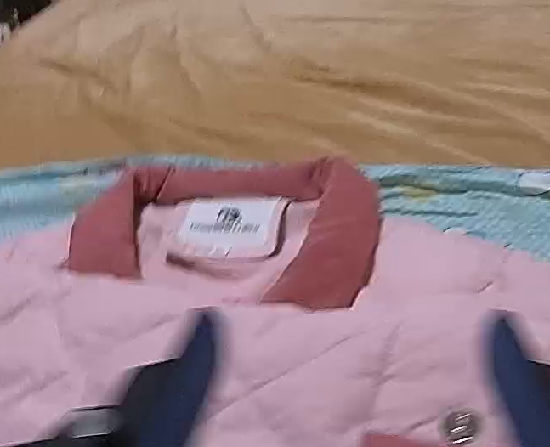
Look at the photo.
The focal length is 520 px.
Can you tell if the jacket located at <291, 398> is more than 40 cm away from the camera? (Y/N)
=> N
The tan bedspread located at <401, 41> is how far from the camera in centimeters?
=> 63.4
Out of the spot at <8, 290> and the spot at <14, 26>, which is closer in?
=> spot at <8, 290>
